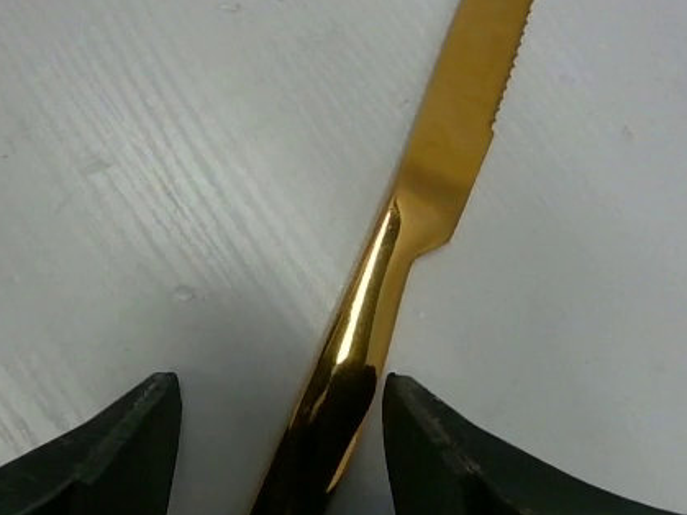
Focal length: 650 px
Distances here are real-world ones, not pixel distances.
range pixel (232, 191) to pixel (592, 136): 0.093 m
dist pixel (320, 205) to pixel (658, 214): 0.088 m
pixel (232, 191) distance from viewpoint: 0.153 m
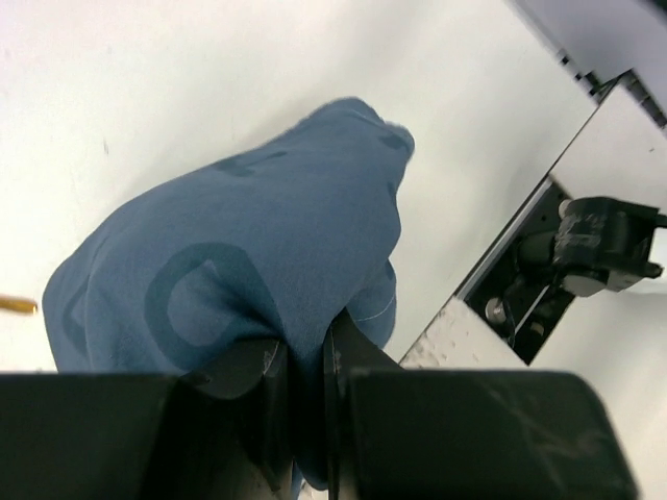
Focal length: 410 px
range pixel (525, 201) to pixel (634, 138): 0.204 m
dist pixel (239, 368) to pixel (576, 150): 0.577 m
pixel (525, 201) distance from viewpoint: 0.495 m
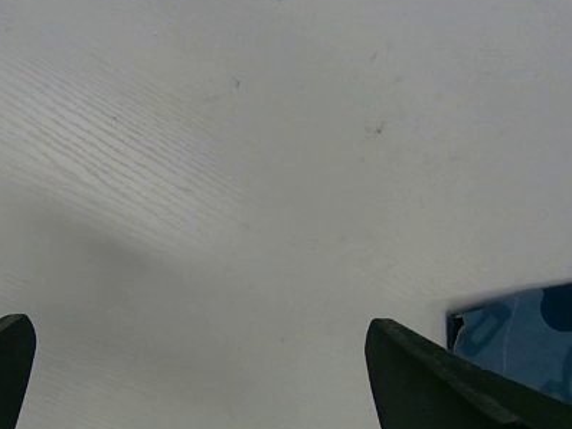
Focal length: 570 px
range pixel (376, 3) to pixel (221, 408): 0.264 m
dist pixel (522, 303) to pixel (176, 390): 0.247 m
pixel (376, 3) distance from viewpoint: 0.360 m
